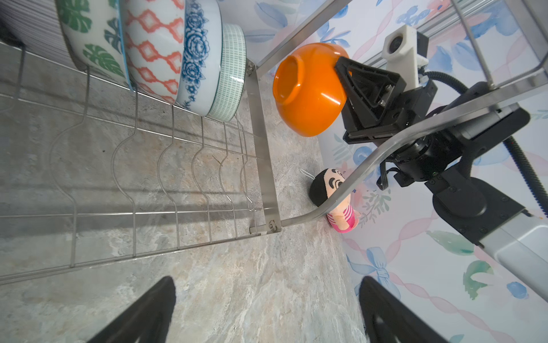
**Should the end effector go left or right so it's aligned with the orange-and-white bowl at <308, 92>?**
Right.

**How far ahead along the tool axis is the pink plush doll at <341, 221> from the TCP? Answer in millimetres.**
329 millimetres.

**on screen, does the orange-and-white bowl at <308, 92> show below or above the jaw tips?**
Above.

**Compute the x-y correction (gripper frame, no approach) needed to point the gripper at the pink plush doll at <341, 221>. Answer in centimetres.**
Right by 18.9 centimetres, then down by 23.1 centimetres.

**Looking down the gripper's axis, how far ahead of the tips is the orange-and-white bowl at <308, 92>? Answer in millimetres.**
181 millimetres.

